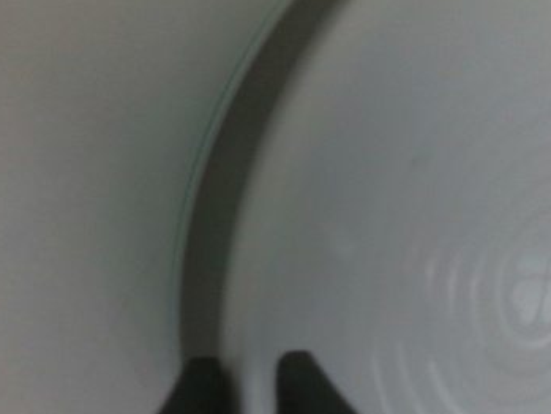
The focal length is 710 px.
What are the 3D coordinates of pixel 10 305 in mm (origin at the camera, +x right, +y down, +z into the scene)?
(-59, 22, 156)

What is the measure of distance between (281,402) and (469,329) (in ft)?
0.33

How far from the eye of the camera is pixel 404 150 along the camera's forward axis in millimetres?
178

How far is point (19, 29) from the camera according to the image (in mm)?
149

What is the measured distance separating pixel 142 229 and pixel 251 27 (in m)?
0.05

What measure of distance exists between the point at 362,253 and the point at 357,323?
1.8cm

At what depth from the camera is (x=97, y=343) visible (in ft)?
0.54

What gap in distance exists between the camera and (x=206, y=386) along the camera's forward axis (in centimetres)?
10.2

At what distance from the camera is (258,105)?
0.551 ft

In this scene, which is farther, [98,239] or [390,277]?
[390,277]

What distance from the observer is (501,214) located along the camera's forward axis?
0.629 feet

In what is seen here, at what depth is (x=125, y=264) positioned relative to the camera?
0.16m

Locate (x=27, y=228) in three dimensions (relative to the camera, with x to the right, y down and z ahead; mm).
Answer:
(-55, 5, 155)

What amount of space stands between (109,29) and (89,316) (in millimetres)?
65

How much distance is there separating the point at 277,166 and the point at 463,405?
0.283 feet

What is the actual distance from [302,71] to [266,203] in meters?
0.03

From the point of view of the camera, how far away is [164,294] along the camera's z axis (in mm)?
168

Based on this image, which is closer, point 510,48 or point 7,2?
point 7,2

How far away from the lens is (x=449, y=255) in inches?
7.44

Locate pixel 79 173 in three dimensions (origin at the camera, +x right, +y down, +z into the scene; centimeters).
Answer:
(-4.3, -0.8, 15.7)
